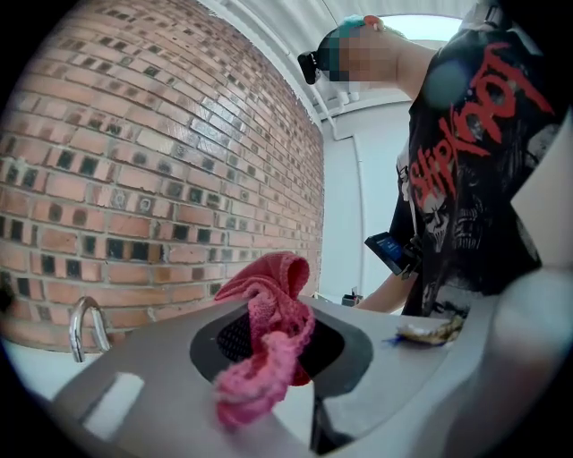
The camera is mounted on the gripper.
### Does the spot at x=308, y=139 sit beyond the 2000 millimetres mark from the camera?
Nope

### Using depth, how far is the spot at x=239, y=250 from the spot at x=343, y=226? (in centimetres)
98.9 centimetres

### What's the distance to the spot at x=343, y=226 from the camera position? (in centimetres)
121.2 centimetres

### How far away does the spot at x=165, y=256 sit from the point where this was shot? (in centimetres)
30.3 centimetres

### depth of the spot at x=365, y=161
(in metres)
1.152 metres

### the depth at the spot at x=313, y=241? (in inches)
44.6 inches

